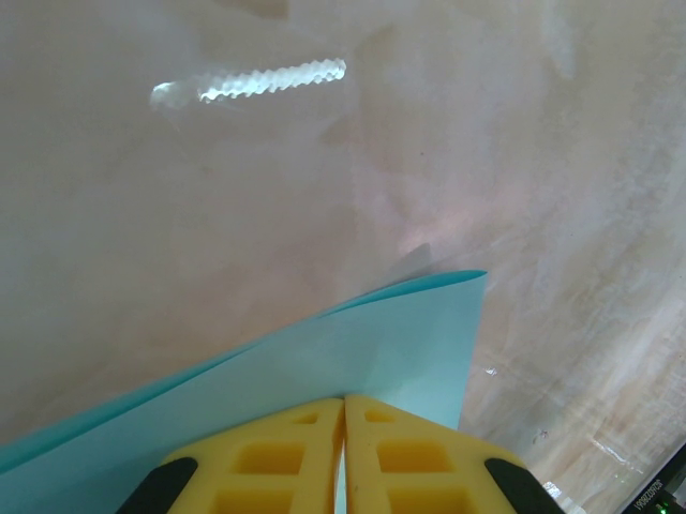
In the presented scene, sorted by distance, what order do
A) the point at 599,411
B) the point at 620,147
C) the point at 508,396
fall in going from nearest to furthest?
the point at 620,147, the point at 508,396, the point at 599,411

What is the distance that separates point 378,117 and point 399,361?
2.12 inches

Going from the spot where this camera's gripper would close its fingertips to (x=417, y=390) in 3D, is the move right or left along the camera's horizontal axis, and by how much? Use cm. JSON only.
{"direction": "right", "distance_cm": 1.9}

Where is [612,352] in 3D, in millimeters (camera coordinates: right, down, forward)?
(121, 40, 182)

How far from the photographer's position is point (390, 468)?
0.071 m

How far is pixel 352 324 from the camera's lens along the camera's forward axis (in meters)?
0.083

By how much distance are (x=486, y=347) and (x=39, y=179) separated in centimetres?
10.8

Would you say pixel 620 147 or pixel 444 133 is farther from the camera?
pixel 620 147

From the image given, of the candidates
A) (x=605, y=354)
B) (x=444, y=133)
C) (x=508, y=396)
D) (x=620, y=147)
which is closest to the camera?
(x=444, y=133)

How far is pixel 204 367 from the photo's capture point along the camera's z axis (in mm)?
68

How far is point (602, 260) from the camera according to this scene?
5.44 inches

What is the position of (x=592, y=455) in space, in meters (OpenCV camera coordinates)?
(0.144, 0.110, 0.235)

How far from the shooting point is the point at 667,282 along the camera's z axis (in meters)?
0.187

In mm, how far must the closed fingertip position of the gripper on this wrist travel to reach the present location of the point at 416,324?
26

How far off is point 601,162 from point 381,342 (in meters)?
0.080

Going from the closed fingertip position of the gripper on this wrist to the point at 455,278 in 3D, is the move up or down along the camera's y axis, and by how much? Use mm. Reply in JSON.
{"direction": "up", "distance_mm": 30}

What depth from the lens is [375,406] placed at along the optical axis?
0.083 m

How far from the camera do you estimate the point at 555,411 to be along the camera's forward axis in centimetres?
17.1

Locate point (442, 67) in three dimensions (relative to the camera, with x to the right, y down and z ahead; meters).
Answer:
(0.018, -0.032, 0.071)

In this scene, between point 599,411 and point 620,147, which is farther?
point 599,411

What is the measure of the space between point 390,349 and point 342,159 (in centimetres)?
4.5

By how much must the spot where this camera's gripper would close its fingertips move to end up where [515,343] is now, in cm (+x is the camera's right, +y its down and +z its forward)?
(5.3, -0.9, 3.2)

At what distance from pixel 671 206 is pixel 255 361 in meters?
0.163

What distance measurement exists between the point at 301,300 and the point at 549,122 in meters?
0.068

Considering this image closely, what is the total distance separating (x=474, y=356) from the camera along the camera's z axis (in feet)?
0.378

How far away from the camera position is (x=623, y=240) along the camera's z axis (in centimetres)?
14.1

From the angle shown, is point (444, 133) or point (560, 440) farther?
point (560, 440)
